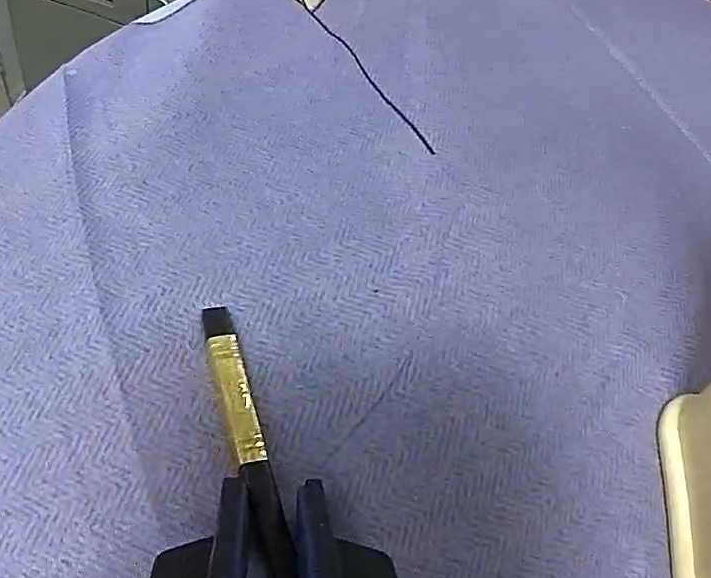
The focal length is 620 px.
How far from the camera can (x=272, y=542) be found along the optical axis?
0.117 metres

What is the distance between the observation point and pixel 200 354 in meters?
0.141

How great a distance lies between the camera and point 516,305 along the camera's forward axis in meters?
0.165

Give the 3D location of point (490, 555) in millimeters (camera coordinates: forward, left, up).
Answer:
(125, -31, -58)

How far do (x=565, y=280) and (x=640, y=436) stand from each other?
0.163 feet

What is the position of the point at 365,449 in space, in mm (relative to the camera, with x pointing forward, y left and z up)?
(135, -3, -36)

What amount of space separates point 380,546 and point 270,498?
0.026 meters

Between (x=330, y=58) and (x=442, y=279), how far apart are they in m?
0.102

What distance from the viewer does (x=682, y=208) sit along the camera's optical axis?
204mm

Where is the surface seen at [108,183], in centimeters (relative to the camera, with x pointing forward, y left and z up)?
(16.7, 7.1, 3.2)

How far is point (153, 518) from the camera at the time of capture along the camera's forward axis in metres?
0.117

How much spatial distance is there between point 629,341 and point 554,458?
0.154 ft

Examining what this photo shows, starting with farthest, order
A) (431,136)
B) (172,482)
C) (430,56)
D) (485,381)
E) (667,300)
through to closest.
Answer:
(430,56)
(431,136)
(667,300)
(485,381)
(172,482)

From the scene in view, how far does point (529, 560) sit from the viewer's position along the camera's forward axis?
125mm

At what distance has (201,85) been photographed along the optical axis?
19.7 cm

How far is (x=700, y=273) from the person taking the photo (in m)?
0.187

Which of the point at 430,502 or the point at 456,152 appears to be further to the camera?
the point at 456,152

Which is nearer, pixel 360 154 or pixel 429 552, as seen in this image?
pixel 429 552

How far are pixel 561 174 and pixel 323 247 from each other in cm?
9.1

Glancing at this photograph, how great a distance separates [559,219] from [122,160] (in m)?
0.135

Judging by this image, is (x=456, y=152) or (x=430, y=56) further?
(x=430, y=56)

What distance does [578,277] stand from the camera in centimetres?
17.5

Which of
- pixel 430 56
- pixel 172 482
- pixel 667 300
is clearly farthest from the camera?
pixel 430 56
